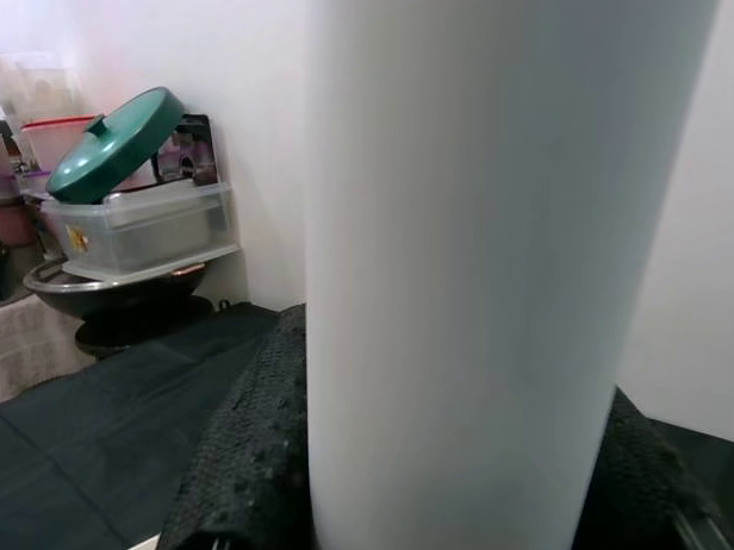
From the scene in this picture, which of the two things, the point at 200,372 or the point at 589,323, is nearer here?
the point at 589,323

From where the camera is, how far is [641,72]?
0.181 ft

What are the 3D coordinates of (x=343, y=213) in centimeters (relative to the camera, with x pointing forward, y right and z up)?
(6.9, -0.3, 0.9)

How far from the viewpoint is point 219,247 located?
1.03 metres

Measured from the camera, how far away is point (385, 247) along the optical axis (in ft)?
0.21

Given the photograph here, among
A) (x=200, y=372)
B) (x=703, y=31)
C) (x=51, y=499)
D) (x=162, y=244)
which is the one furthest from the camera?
(x=162, y=244)

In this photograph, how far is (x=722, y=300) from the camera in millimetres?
511

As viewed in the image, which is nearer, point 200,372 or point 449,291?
point 449,291

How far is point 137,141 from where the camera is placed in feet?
2.84

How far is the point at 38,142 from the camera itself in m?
1.10

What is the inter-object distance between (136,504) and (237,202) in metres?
0.64

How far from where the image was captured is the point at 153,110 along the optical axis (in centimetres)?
88.4

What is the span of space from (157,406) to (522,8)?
0.71 m

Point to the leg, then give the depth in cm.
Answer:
[466, 252], 6.2 cm

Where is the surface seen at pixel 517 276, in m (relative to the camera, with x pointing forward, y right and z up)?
(0.063, 0.020, 0.000)

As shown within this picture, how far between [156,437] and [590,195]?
63.4 centimetres

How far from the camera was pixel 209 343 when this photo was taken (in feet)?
2.69

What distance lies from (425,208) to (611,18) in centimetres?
2.9
